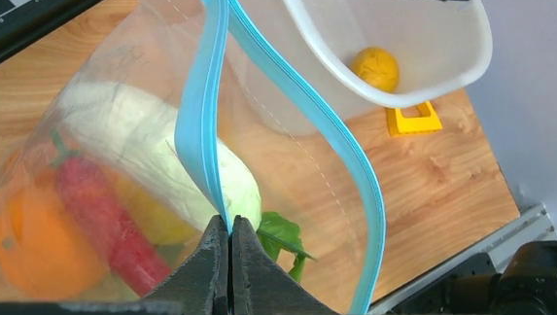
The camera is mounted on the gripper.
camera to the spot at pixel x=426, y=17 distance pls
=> 53.2 centimetres
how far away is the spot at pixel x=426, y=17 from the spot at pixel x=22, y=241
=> 49.5 centimetres
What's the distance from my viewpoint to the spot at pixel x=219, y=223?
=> 13.1 centimetres
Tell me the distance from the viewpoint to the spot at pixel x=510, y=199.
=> 69.9 centimetres
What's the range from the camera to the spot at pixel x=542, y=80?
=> 71.0 centimetres
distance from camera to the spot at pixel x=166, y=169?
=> 21.2 centimetres
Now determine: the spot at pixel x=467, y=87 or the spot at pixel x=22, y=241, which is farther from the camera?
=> the spot at pixel x=467, y=87
